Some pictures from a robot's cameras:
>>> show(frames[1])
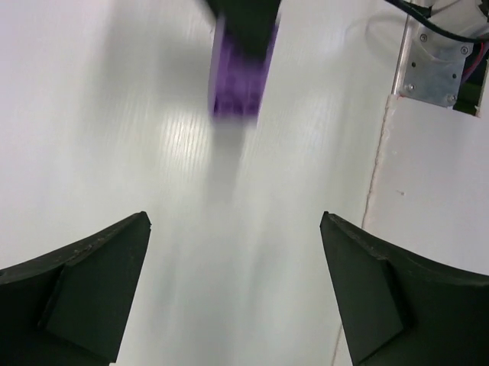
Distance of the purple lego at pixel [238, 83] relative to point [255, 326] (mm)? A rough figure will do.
It comes to 312 mm.

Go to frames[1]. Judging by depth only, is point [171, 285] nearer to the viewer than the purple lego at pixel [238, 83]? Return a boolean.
False

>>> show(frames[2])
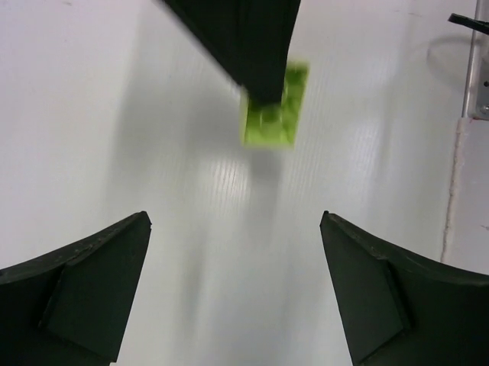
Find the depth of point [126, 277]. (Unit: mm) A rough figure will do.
Close to 123 mm.

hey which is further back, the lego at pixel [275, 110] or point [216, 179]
Point [216, 179] lies farther out.

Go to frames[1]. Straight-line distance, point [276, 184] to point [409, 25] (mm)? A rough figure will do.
Somewhere around 265 mm.

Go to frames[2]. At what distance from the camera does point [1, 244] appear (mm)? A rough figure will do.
It's about 333 mm away.

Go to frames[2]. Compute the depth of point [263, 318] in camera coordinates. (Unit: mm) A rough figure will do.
The depth is 330 mm.

